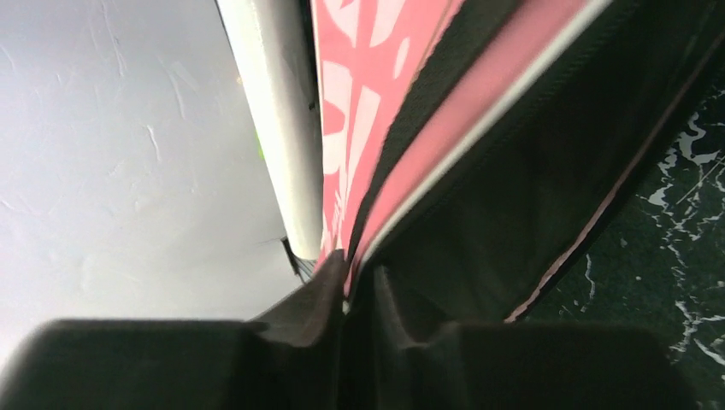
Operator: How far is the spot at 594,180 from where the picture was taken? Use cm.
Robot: 16.3
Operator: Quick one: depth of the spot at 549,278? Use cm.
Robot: 21.4
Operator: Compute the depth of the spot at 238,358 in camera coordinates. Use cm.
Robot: 3.3
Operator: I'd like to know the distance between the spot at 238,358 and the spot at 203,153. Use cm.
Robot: 63.8
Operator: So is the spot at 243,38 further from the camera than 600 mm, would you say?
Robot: nope
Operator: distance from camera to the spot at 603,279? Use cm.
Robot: 18.8
